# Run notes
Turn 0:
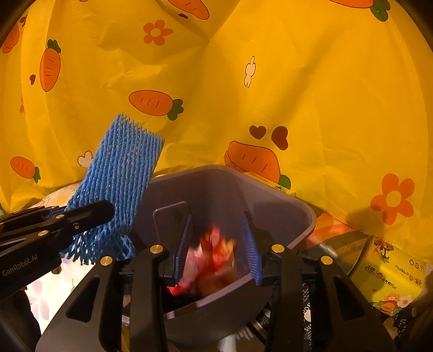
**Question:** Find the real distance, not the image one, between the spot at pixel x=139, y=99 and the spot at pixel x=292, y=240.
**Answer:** 50.5 centimetres

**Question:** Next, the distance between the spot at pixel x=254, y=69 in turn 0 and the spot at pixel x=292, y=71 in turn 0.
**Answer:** 8.5 centimetres

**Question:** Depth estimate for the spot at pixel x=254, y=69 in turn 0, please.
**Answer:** 27.5 centimetres

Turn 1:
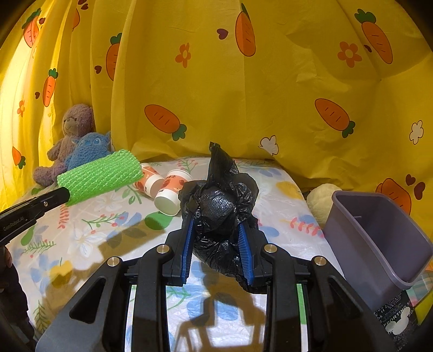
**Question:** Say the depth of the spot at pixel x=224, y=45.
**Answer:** 30.8 centimetres

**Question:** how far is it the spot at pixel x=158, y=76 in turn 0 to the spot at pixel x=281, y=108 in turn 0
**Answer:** 35.2 centimetres

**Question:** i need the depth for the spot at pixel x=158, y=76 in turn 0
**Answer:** 39.9 centimetres

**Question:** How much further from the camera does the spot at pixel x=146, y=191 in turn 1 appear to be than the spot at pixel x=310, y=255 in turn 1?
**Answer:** 14.3 centimetres

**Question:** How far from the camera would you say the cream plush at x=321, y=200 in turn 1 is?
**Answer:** 38.0 centimetres

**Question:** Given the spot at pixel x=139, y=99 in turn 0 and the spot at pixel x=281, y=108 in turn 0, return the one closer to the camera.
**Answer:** The spot at pixel x=281, y=108 in turn 0

